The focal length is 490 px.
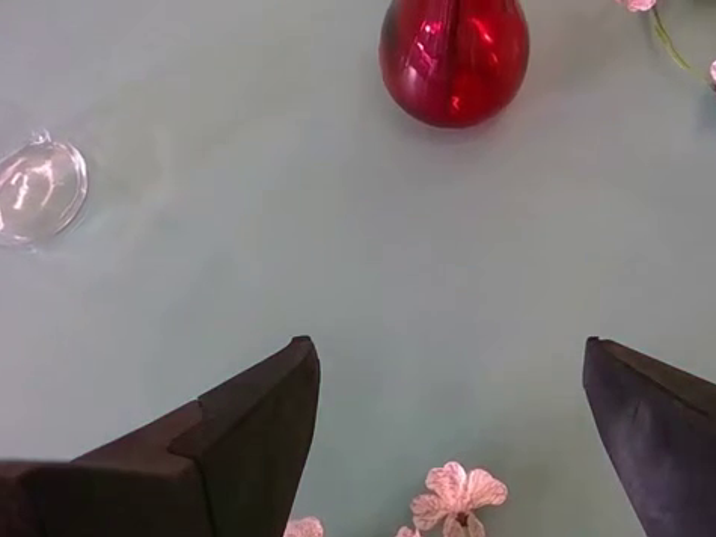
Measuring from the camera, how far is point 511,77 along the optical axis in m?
0.21

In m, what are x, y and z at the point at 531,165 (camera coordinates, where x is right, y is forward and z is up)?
(0.084, 0.228, 0.050)

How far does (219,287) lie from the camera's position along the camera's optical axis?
233 mm

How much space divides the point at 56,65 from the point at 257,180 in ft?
0.44

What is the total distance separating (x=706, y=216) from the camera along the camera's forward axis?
0.21 m

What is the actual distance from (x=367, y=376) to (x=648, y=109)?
188 millimetres

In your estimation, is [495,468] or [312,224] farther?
[312,224]

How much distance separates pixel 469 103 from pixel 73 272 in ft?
0.66

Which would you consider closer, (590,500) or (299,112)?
(590,500)

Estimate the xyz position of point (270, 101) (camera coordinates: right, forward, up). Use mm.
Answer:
(-44, 256, 85)

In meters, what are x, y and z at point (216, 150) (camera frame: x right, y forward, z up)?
(-0.070, 0.252, 0.059)

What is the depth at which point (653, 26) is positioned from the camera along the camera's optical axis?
23.9cm

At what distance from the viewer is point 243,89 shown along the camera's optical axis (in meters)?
0.26

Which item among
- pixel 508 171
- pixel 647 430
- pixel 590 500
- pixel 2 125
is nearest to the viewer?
pixel 647 430

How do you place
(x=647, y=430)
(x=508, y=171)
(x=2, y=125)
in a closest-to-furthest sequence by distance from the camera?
(x=647, y=430) → (x=508, y=171) → (x=2, y=125)

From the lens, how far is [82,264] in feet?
0.80

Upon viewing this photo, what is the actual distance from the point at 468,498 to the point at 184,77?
246 millimetres

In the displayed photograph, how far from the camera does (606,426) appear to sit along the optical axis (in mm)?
91

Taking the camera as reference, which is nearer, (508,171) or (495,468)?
(495,468)

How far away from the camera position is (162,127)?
26.0 cm

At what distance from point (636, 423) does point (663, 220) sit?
0.17 metres

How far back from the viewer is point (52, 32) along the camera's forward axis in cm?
28.5

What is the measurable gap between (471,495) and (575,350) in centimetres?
7.5
